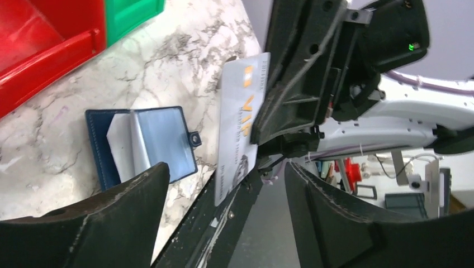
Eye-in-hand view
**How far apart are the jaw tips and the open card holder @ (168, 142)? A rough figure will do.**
It's 8 in.

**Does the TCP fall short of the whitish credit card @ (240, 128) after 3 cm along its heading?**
No.

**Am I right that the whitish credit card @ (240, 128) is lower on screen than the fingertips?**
No.

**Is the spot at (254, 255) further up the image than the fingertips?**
No.

